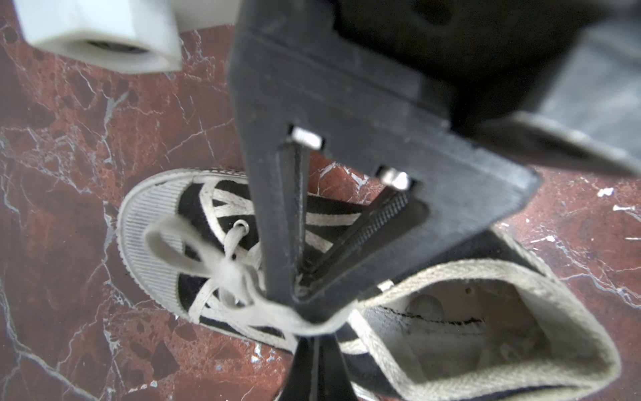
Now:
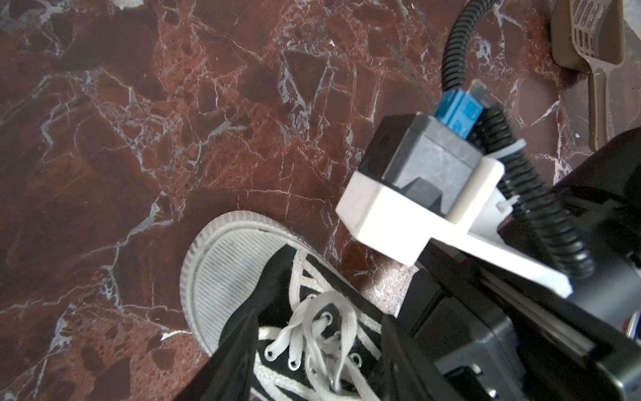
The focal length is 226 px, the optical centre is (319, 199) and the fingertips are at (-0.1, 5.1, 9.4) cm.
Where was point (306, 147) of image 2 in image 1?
[193, 66]
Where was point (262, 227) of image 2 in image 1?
[159, 181]
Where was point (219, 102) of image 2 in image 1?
[92, 85]
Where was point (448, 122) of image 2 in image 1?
out of view
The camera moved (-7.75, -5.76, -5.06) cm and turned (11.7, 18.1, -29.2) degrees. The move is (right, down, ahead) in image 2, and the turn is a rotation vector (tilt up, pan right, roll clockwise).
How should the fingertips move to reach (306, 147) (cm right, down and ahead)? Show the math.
Match in image 1: (193, 66)
Lens distortion: small
Without the rotation = (193, 66) rotated by (-11.7, -18.1, 29.2) degrees = (190, 40)
Shift in x = 190 − 306 = -116 px
Pixels from centre = 190 − 319 = -129 px
Depth = (focal length × move right − pixels from centre × move ahead) / shift = (226 × (-7.75) − (-129) × (-5.06)) / (-116) = (-1751.5 − 652.74) / (-116) = -2404.24 / (-116) = 20.7 cm
Right of the camera ≈ -1.1 cm
Down from the camera ≈ -4.5 cm
From the fingertips = (right, down, depth) − fingertips = (-1.1, -4.5, 20.7) − (-0.1, 5.1, 9.4) = (-1.0, -9.6, 11.3) cm
If I closed now, would that point be between the fingertips? no
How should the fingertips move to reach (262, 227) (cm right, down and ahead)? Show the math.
Match in image 1: (159, 181)
Lens distortion: small
Without the rotation = (159, 181) rotated by (-11.7, -18.1, 29.2) degrees = (60, 108)
Shift in x = 60 − 262 = -202 px
Pixels from centre = 60 − 319 = -259 px
Depth = (focal length × move right − pixels from centre × move ahead) / shift = (226 × (-7.75) − (-259) × (-5.06)) / (-202) = (-1751.5 − 1310.54) / (-202) = -3062.04 / (-202) = 15.2 cm
Right of the camera ≈ -3.8 cm
Down from the camera ≈ 1.7 cm
From the fingertips = (right, down, depth) − fingertips = (-3.8, 1.7, 15.2) − (-0.1, 5.1, 9.4) = (-3.7, -3.4, 5.8) cm
If I closed now, would that point be between the fingertips? no
